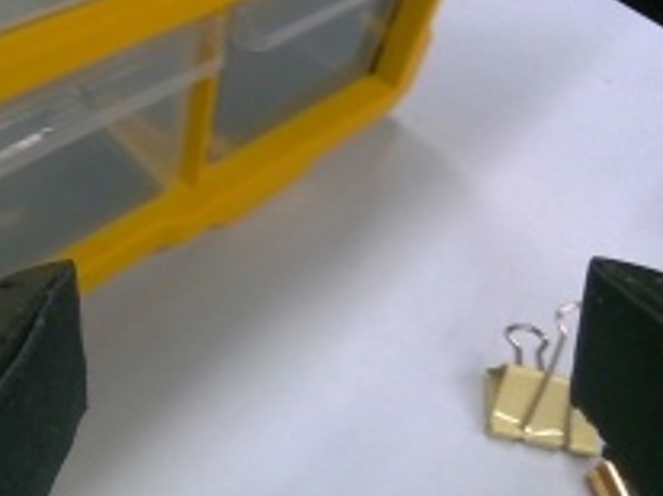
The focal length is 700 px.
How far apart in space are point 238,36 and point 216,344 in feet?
0.364

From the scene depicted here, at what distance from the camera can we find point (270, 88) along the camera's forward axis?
27.4cm

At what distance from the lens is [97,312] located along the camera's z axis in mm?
251

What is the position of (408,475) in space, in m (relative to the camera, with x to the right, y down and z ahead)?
(0.026, 0.080, 0.248)

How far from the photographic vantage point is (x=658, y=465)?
0.085 meters

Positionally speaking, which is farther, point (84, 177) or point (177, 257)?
point (177, 257)

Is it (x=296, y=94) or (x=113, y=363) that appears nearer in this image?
(x=113, y=363)

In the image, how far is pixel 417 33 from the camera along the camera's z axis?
320 millimetres

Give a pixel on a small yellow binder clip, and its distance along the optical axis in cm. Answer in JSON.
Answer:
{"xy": [536, 404], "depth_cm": 26.4}

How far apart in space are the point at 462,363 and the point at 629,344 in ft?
0.646

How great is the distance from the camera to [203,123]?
24.3cm

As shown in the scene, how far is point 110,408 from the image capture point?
0.231 meters

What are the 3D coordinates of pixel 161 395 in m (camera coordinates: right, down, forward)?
(-0.060, 0.052, 0.239)

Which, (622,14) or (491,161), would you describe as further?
(622,14)

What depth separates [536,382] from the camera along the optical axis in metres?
0.263

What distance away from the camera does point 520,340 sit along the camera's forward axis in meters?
0.298

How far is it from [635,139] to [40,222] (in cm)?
33.0

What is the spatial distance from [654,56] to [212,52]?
1.185 ft
